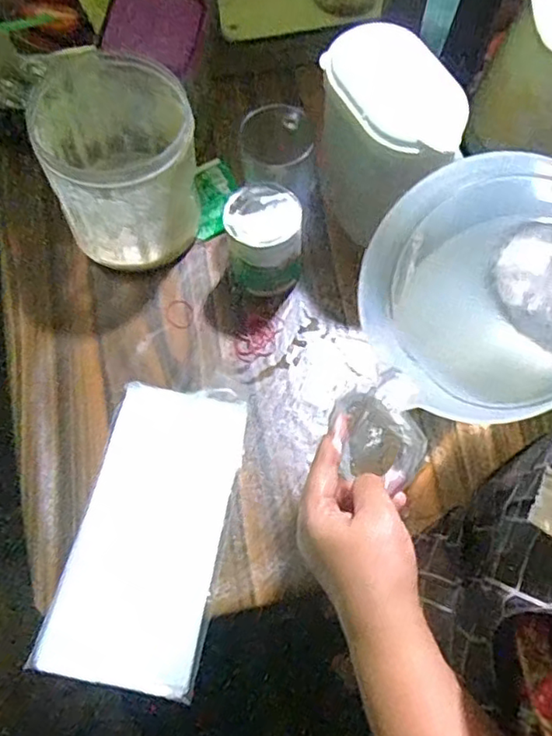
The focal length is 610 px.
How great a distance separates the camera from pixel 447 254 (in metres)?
0.504

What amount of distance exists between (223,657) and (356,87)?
1.632ft

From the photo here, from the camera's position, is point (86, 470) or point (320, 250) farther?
point (320, 250)

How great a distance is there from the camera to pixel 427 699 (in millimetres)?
298

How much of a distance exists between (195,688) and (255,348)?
0.315 meters

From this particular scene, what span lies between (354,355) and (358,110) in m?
0.236

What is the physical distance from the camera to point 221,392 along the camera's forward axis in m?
0.605

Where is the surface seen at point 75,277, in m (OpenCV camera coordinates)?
(-0.210, -0.095, 0.637)

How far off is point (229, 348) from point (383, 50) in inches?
12.16

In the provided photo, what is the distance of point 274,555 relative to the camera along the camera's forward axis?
553mm

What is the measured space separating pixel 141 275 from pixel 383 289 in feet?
1.065

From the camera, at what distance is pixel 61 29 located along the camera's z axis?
2.314 feet

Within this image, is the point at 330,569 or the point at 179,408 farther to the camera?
the point at 179,408

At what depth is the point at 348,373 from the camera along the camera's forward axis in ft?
2.042

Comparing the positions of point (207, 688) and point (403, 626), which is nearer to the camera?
point (403, 626)

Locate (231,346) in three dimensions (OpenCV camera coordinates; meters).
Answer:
(-0.046, -0.022, 0.628)

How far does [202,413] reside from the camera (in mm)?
599

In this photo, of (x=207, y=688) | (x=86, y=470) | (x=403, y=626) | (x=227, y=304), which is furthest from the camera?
(x=227, y=304)

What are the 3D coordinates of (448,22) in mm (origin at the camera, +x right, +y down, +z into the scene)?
(153, -304, 533)

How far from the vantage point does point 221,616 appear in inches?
20.94

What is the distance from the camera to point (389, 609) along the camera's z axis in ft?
1.050

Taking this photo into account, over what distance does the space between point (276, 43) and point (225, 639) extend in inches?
25.12

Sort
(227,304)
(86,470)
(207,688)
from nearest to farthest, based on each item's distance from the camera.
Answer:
(207,688) < (86,470) < (227,304)
